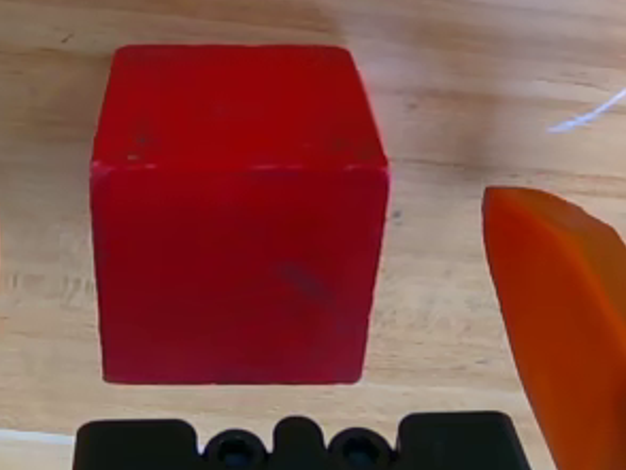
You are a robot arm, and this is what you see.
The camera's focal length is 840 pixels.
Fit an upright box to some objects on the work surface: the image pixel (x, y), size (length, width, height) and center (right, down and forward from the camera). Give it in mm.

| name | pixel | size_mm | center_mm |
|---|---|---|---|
| red cube | [237, 194] | [37, 35, 47] | [-13, -7, 130] |

